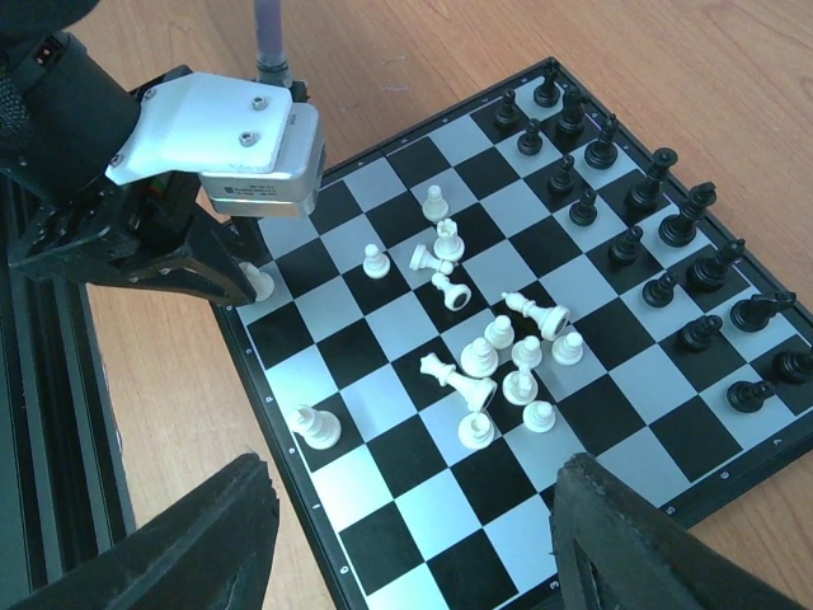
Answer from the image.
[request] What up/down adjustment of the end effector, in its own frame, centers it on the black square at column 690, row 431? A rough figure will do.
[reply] You'd move 9 centimetres down.
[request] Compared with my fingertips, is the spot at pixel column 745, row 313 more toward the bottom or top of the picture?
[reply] The spot at pixel column 745, row 313 is closer to the top edge than the fingertips.
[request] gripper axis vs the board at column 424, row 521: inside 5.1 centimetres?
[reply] No
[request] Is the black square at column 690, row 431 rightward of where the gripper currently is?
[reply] Yes
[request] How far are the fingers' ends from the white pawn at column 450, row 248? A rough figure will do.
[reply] Around 20 centimetres to the white pawn at column 450, row 248.
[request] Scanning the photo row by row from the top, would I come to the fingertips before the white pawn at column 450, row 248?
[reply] No.
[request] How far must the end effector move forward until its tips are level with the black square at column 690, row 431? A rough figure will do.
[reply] Roughly 12 centimetres.
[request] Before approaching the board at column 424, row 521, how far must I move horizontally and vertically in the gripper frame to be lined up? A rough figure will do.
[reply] Shift 1 centimetre right and 13 centimetres down.
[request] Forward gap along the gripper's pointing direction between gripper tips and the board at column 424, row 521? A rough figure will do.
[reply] About 10 centimetres along the axis.
